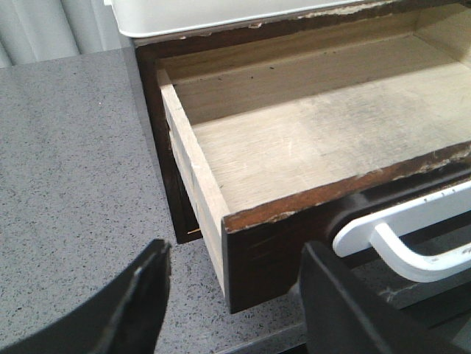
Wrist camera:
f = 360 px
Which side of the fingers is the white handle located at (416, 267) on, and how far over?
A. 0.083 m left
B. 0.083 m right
B
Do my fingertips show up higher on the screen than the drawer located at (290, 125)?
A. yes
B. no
B
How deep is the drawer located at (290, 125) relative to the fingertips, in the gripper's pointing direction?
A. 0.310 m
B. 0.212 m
B
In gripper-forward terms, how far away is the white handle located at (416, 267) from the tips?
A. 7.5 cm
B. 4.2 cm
B
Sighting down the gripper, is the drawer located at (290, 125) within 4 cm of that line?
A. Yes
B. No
B
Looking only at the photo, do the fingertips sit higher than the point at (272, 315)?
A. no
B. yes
B
